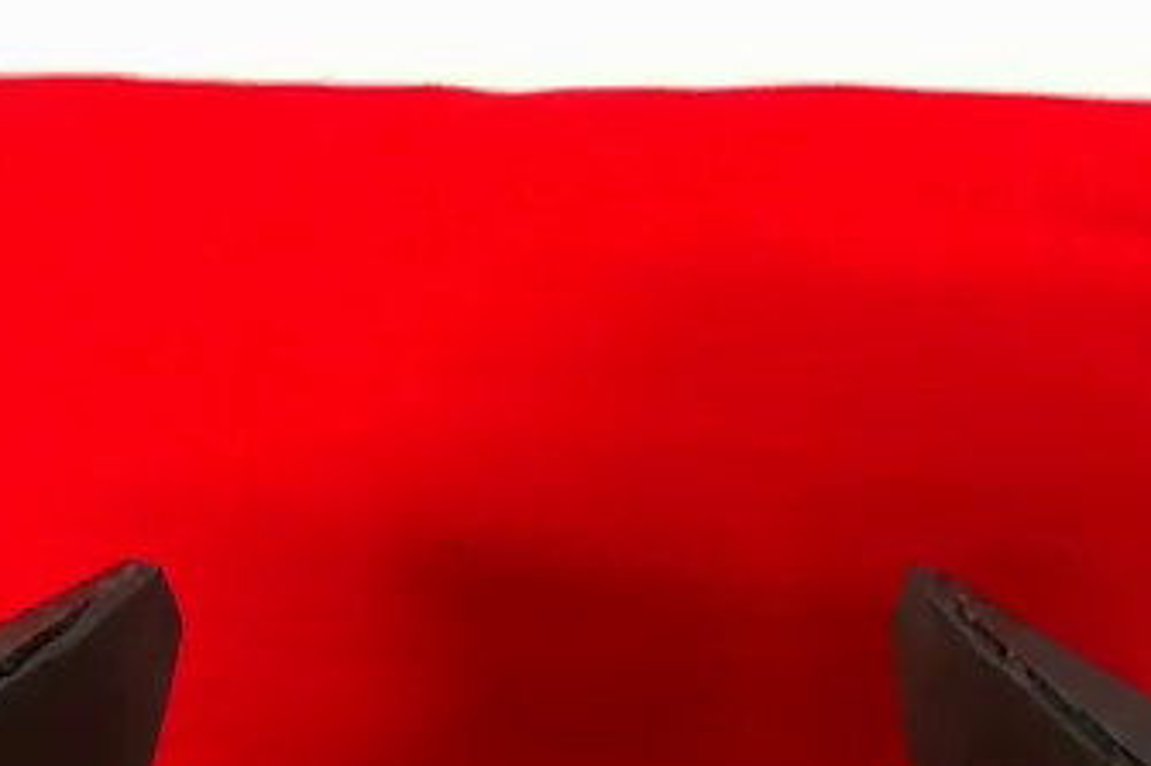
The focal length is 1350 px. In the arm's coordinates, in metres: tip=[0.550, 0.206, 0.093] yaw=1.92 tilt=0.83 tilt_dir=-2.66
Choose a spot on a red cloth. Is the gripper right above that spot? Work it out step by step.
Red cloth: at (537, 431)
Where the gripper would land: (607, 526)
Gap right in the picture ≈ -0.012 m
Gap up in the picture ≈ 0.015 m
Picture right, in the arm's axes = (cos(yaw), sin(yaw)) = (cos(1.92), sin(1.92)) = (-0.342, 0.940)
Picture up, in the arm's axes = (-sin(yaw), cos(yaw)) = (-0.940, -0.342)
Move = gap right × picture right + gap up × picture up = -0.012 × (-0.342, 0.940) + 0.015 × (-0.940, -0.342) = (-0.010, -0.016) m
New position = tip + move = (0.550, 0.206) + (-0.010, -0.016) = (0.540, 0.190) m
Length of the move = √((-0.010)² + (-0.016)²) = 0.019 m
Lined up (within 0.02 m)? 0.019 < 0.02, so yes
